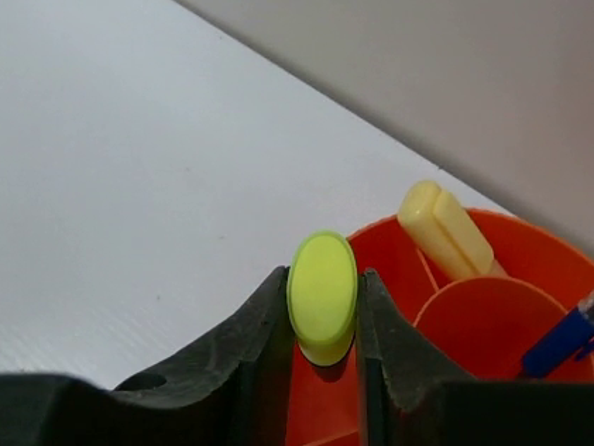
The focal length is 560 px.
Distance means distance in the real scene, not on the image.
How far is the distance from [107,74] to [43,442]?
394 millimetres

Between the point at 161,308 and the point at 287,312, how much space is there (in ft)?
0.66

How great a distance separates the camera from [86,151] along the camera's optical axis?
0.36 metres

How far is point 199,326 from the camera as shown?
29.9 cm

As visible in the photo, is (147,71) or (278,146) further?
(147,71)

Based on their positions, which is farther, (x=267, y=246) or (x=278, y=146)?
(x=278, y=146)

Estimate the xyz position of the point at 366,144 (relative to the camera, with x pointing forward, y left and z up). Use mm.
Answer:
(364, -46, 52)

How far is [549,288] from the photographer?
0.23 meters

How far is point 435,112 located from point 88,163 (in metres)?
0.22

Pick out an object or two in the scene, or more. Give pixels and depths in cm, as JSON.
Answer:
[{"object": "orange organiser", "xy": [493, 326], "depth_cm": 19.2}, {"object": "yellow highlighter", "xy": [325, 280], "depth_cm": 12.5}]

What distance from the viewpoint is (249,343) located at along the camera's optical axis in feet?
0.31

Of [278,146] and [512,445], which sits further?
[278,146]

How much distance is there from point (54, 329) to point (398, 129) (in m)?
0.23

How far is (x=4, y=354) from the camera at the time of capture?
291 millimetres

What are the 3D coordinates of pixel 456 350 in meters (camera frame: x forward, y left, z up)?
(0.197, -0.058, -0.046)

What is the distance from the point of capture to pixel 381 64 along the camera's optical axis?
0.33 m

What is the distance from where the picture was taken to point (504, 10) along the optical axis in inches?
9.82

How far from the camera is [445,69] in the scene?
0.30 m
